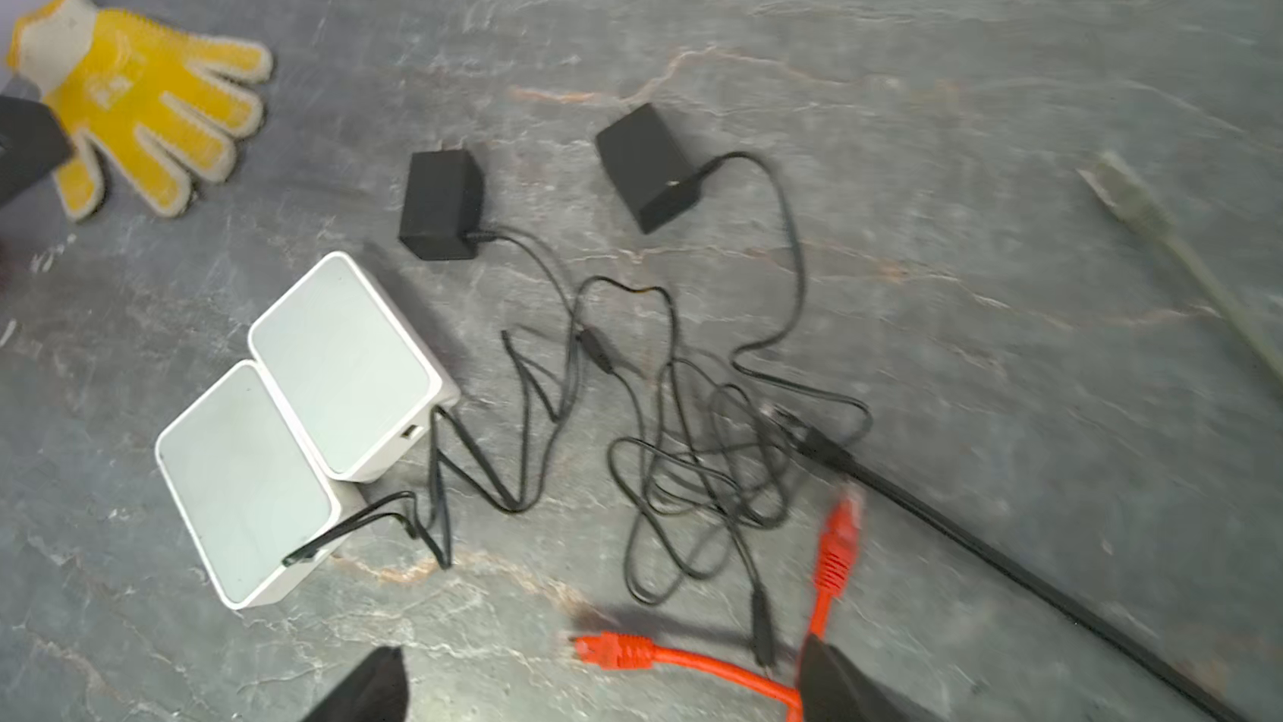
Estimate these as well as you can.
Q: If a level laser beam moves downward across the image from its top, which of the black adapters or the glove does it cross first?
A: the glove
Q: Does moving the glove to the image centre require decreasing its x-coordinate?
A: no
Q: Which way does the black adapters slide in the picture if it's pulled away from the glove, left or right?
A: right
Q: Cutting the print down the middle and keeping only the right piece, would you still have most of the black adapters?
A: no
Q: Suppose the picture is drawn on a screen starting at its top row. Which shows up first, the glove or the black adapters?
A: the glove
